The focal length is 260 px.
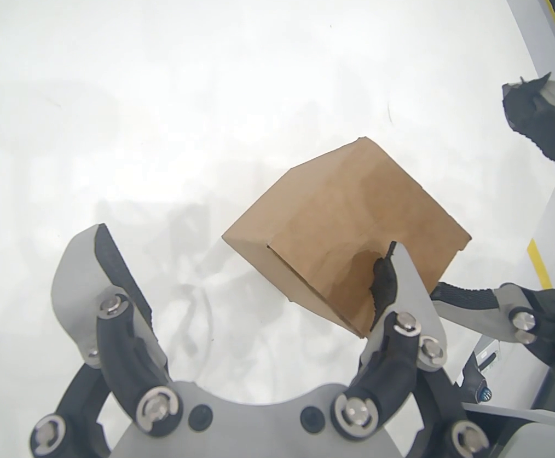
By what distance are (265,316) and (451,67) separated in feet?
1.147

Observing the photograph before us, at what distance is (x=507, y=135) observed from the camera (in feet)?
1.199

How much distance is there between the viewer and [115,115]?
15.5cm

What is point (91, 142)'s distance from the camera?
150 mm

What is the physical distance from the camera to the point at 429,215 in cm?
14.3

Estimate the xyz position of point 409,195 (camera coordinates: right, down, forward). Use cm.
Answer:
(6.9, -1.7, 14.2)

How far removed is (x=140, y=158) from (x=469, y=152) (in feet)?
1.181

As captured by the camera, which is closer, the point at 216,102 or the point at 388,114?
the point at 216,102

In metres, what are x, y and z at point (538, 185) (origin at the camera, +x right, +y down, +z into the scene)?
(0.408, -0.067, 0.412)

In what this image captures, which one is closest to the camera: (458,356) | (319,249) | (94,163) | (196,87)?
(319,249)

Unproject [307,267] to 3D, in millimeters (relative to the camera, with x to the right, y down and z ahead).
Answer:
(14, 18, 121)

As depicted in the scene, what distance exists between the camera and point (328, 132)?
22.9 centimetres

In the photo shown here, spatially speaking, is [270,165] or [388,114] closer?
[270,165]

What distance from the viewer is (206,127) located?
18.2 cm

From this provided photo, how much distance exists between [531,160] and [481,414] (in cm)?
49.6

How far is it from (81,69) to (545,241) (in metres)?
2.254

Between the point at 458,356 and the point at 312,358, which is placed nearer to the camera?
the point at 312,358

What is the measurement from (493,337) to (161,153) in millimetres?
213

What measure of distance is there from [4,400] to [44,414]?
2.4cm

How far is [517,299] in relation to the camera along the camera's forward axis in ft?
0.397

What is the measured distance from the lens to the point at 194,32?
0.177 metres

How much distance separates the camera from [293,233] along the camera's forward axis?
12.0 cm

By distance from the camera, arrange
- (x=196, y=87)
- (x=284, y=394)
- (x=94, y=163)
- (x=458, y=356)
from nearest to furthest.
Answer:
1. (x=94, y=163)
2. (x=196, y=87)
3. (x=284, y=394)
4. (x=458, y=356)
